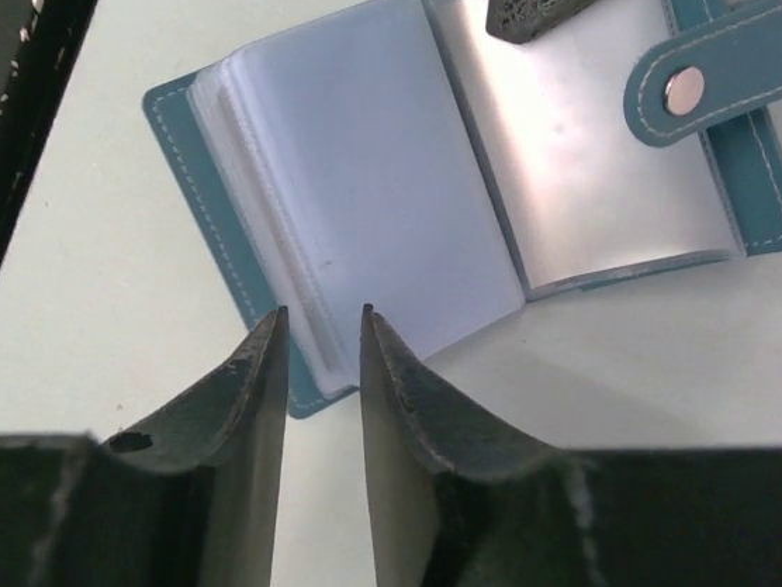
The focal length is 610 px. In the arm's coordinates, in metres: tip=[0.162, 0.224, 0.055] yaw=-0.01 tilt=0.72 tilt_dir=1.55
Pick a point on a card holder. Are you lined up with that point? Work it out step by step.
Card holder: pixel (436, 172)
Spot straight below the gripper: (321, 305)
Offset right in the picture ≈ 0.033 m
Offset up in the picture ≈ 0.035 m
Picture right, in the arm's axes = (cos(yaw), sin(yaw)) = (cos(-0.01), sin(-0.01)) = (1.000, -0.010)
Picture up, in the arm's axes = (-sin(yaw), cos(yaw)) = (0.010, 1.000)
Move = offset right × picture right + offset up × picture up = 0.033 × (1.000, -0.010) + 0.035 × (0.010, 1.000) = (0.033, 0.035) m
Goal = tip + move = (0.162, 0.224) + (0.033, 0.035) = (0.195, 0.259) m
Length of the move = √(0.033² + 0.035²) = 0.048 m
Lined up (within 0.02 m)? 0.048 ≥ 0.02, so no
